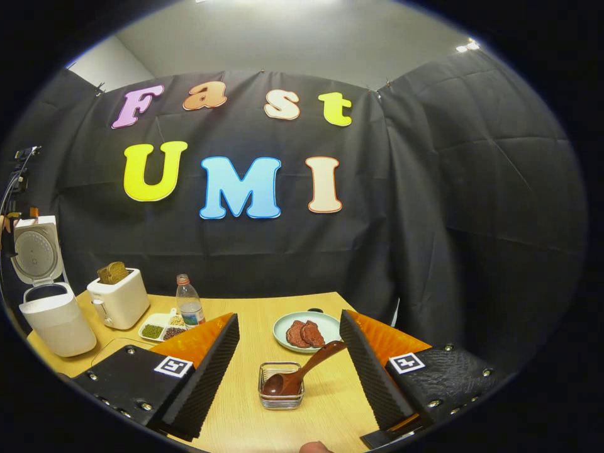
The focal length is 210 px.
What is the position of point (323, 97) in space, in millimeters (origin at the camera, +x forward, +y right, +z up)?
(914, 137, 833)

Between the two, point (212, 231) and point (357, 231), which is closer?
point (212, 231)

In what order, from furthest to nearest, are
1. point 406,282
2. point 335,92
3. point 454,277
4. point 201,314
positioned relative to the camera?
1. point 335,92
2. point 406,282
3. point 454,277
4. point 201,314

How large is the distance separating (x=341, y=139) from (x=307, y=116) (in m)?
0.23

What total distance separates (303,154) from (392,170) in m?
0.49

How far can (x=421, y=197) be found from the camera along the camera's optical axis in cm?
82.4

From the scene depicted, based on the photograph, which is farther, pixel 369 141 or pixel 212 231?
pixel 369 141

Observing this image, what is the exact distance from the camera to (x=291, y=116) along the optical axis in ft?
2.88

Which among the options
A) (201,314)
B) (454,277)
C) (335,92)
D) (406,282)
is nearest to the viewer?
(201,314)

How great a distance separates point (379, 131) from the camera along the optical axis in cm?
99.9

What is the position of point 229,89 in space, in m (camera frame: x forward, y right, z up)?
(0.775, -0.362, 0.839)

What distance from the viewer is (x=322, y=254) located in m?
0.92

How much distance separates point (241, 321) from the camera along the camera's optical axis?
559mm

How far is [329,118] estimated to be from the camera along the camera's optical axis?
0.93 meters

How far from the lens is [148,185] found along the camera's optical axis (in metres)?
0.69

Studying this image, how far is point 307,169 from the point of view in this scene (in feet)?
2.96

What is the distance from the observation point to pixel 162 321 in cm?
45.2

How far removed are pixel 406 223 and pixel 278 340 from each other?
30.99 inches

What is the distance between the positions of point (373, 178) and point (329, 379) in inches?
39.24

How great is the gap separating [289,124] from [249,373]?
1098 mm

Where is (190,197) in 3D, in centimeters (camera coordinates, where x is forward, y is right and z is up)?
(77.0, -48.4, 14.8)

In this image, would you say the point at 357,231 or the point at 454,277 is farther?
the point at 357,231

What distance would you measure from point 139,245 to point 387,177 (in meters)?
1.33
